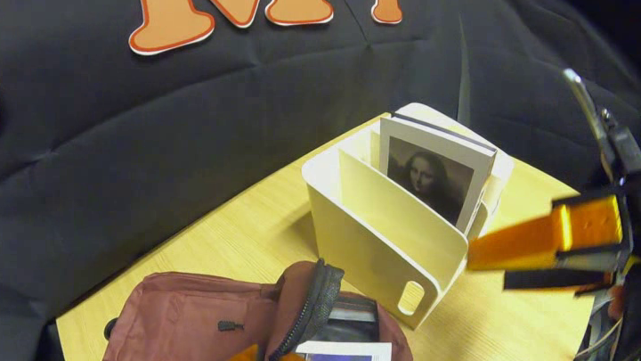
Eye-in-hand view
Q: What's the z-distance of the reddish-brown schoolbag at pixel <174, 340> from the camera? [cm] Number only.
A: 26.0
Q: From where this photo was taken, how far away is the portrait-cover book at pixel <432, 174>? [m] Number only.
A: 0.374
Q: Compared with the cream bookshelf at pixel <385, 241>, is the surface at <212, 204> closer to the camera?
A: nope
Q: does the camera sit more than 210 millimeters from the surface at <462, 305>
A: yep
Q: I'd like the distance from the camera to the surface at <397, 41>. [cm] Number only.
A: 66.3
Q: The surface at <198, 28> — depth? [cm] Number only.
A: 31.3
